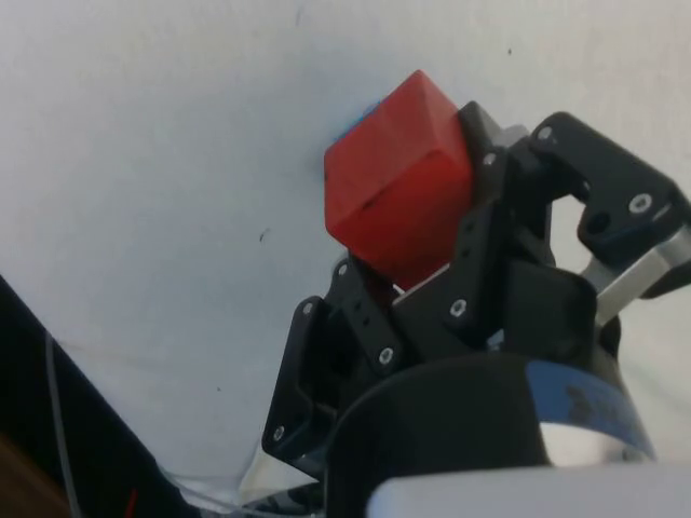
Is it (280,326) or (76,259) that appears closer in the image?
(76,259)

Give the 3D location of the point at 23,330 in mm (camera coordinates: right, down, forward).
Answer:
(-443, 82, 904)

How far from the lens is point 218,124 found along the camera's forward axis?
43.2 cm

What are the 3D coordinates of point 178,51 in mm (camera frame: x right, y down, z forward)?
(-102, -132, 398)

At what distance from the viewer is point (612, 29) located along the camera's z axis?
0.372 meters

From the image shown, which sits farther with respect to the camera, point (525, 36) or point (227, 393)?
point (227, 393)

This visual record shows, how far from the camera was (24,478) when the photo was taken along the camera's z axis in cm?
85.0

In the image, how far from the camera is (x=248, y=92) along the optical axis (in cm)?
41.4

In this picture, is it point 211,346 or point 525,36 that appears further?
point 211,346

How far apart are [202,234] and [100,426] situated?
0.610 meters

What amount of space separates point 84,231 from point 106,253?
24mm

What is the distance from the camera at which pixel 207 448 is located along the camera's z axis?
719mm

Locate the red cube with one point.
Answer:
(398, 178)

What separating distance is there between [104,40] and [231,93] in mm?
79

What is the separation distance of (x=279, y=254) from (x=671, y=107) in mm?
285

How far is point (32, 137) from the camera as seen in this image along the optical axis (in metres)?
0.449

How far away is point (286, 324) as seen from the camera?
1.861 feet

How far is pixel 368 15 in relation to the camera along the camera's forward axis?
375mm
